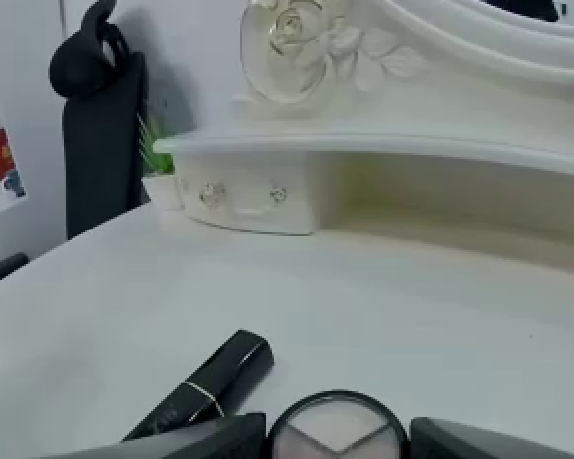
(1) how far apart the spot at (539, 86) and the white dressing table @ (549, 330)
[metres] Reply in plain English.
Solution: Straight-line distance, the spot at (539, 86) to the white dressing table @ (549, 330): 0.206 m.
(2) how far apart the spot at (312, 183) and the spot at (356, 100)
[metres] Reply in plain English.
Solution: Straight-line distance, the spot at (312, 183) to the spot at (356, 100): 0.119 m.
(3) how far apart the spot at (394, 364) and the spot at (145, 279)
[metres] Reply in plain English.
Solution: Straight-line distance, the spot at (394, 364) to the spot at (145, 279): 0.204 m.
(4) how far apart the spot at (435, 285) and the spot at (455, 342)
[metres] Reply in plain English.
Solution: Straight-line distance, the spot at (435, 285) to the spot at (455, 342): 0.054 m.
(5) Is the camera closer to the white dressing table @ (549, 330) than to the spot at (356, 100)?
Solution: yes
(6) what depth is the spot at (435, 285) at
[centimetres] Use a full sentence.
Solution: The spot at (435, 285) has a depth from the camera of 18.0 cm.
